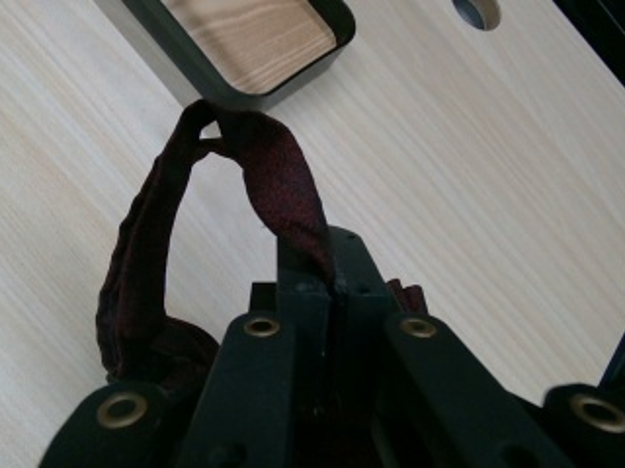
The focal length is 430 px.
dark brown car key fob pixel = Not in this picture.
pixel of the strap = (280, 180)
